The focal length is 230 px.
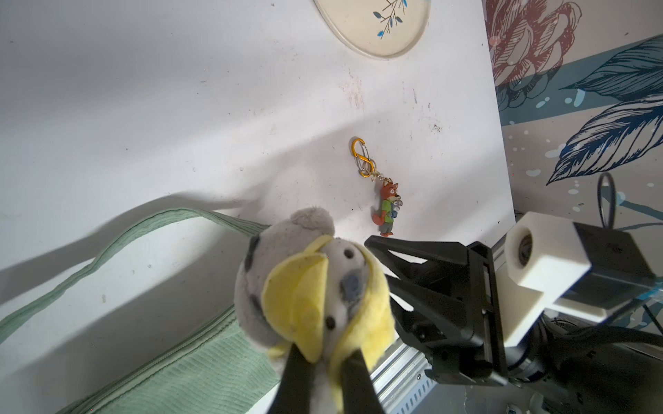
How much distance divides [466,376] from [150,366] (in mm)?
282

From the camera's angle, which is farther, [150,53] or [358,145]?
[358,145]

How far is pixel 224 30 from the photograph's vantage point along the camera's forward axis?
244 millimetres

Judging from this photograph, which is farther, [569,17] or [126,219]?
[569,17]

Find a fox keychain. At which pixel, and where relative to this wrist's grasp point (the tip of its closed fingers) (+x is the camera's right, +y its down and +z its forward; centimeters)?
(388, 209), offset (9.0, -4.0, 24.5)

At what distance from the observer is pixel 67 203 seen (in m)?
0.200

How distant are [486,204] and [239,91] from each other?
49.7cm

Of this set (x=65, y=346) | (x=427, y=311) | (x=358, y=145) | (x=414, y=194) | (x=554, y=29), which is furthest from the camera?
(x=554, y=29)

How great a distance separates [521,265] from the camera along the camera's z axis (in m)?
0.139

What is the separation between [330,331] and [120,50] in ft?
0.930

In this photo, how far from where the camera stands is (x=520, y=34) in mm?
457

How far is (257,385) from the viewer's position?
285 mm

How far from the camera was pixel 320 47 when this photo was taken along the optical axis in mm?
293

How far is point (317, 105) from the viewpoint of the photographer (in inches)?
11.66

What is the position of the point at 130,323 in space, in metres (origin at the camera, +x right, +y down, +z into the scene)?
(-0.192, 0.111, 0.226)

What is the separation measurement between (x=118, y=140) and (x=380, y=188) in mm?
307

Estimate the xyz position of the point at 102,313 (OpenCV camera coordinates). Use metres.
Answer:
(-0.210, 0.097, 0.216)

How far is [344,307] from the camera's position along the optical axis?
0.084m
